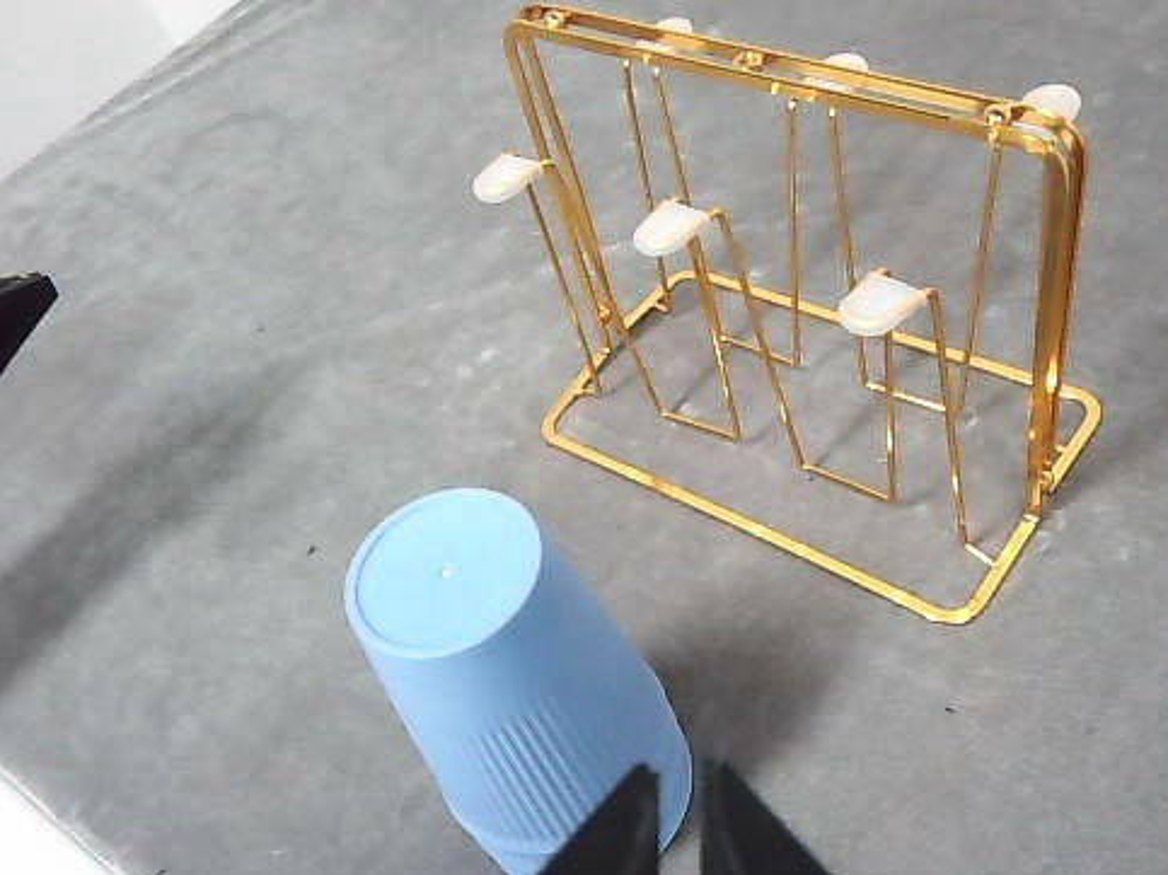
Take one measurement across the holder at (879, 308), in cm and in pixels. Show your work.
True size ≈ 19.1 cm
Edges: (746, 531), (830, 55)
Size in the image = √((830 − 746)² + (531 − 55)²) = 483 px
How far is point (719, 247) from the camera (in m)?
0.580
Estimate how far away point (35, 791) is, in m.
0.465
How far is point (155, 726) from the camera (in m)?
0.471
